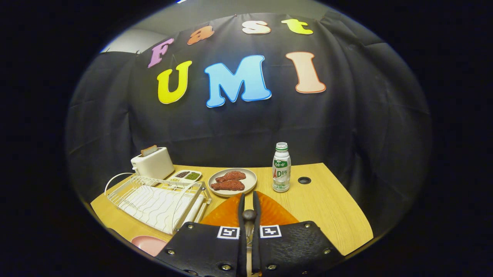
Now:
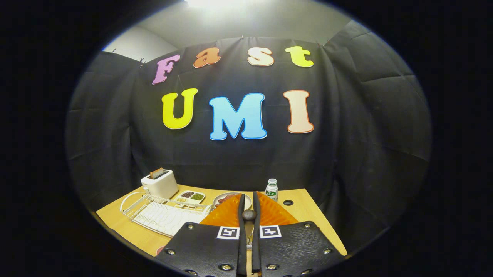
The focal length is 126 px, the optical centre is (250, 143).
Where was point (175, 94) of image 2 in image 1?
[170, 70]
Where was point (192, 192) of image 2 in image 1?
[187, 172]
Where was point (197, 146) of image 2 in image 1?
[193, 118]
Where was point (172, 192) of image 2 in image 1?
[166, 173]
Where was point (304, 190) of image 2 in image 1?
[322, 164]
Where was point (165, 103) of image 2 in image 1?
[160, 81]
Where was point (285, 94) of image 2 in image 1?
[287, 55]
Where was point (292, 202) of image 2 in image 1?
[309, 179]
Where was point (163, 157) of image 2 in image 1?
[159, 136]
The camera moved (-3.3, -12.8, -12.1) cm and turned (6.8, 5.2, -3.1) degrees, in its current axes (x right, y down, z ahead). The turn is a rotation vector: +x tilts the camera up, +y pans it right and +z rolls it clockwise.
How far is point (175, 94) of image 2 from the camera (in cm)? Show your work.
Match in image 1: (170, 70)
Lens distortion: too large to triangulate
Depth by eye: about 70.8 cm
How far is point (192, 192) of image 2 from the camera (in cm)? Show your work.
Match in image 1: (187, 172)
Lens distortion: too large to triangulate
Depth by eye: about 65.8 cm
